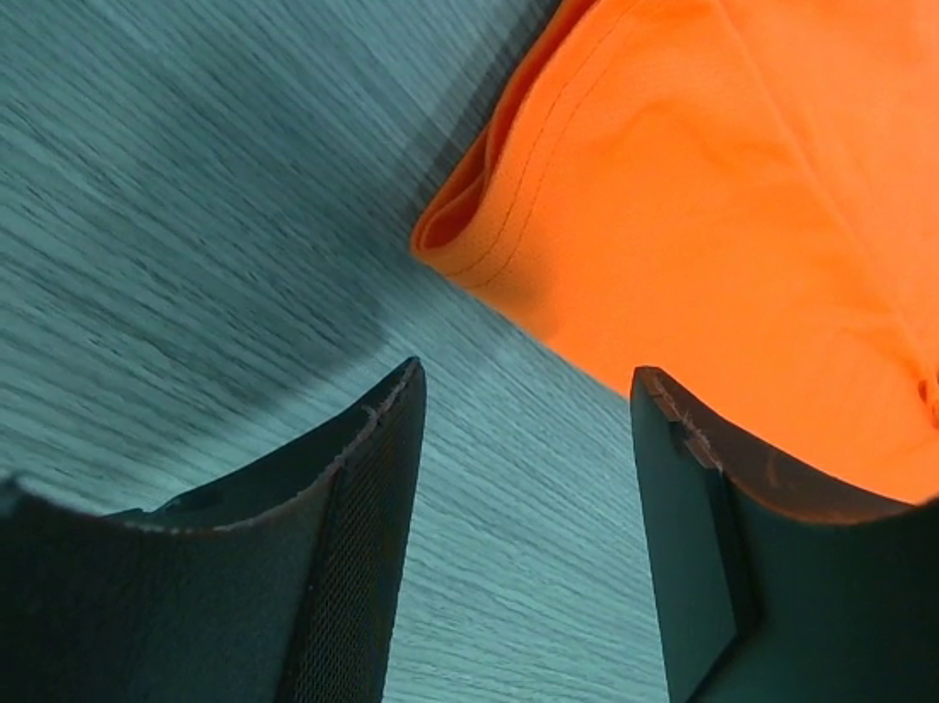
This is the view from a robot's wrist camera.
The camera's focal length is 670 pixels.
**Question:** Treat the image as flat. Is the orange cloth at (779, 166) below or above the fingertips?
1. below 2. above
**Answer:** 2

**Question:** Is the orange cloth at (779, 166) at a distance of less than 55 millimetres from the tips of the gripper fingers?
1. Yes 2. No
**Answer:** 2

